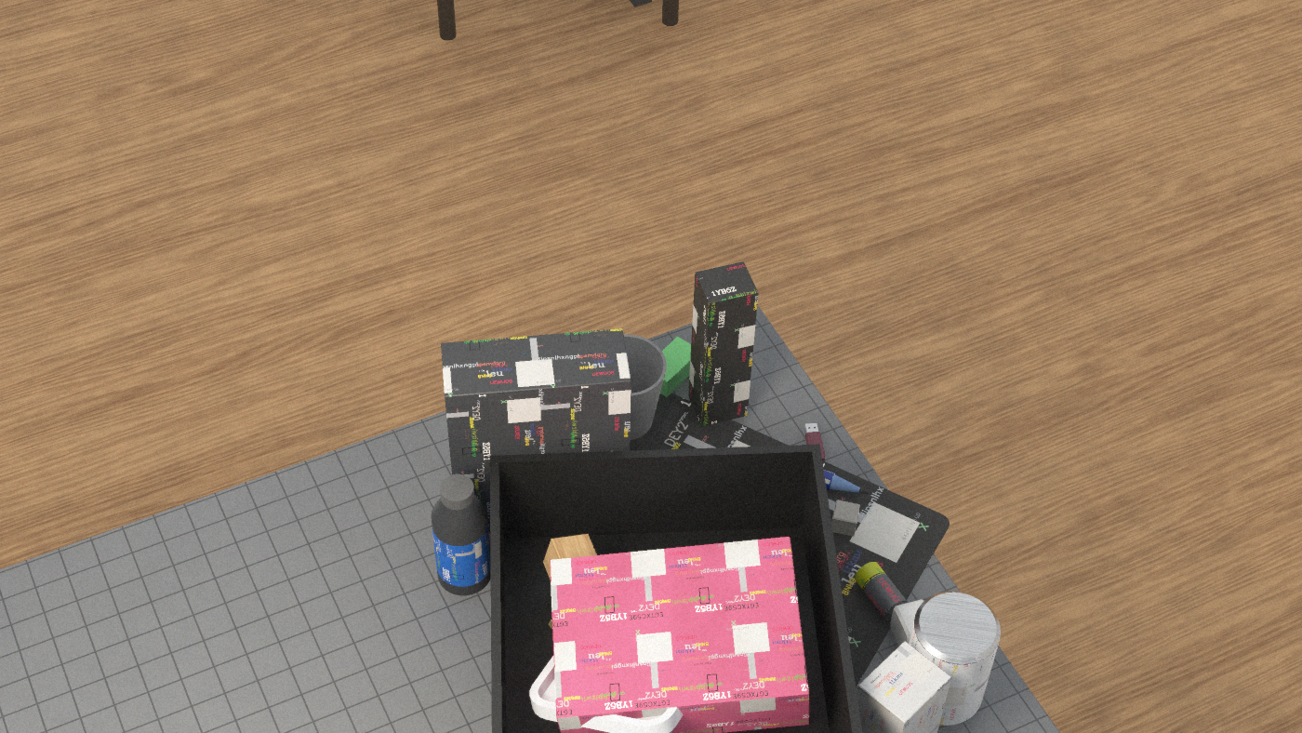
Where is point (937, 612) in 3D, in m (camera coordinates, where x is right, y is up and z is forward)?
(0.246, -0.211, 1.671)

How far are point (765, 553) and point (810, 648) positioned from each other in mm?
138

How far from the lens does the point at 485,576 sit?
1798 millimetres

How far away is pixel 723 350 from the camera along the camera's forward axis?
1857 mm

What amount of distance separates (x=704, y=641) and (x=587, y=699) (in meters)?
0.110

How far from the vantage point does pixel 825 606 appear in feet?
5.621

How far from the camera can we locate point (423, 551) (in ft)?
6.021

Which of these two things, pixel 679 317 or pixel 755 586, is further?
pixel 679 317

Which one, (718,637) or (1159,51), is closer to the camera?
(718,637)

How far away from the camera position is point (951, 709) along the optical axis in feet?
5.570

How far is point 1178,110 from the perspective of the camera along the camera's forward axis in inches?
126.65

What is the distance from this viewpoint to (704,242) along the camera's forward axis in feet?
9.833

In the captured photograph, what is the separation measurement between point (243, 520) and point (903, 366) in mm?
1253

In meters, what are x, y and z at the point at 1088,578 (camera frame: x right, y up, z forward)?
(0.585, -0.283, 2.604)

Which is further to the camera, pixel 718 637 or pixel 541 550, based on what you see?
pixel 541 550

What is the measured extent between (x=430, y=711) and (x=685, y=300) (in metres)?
1.284

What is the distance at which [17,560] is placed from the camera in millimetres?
2588
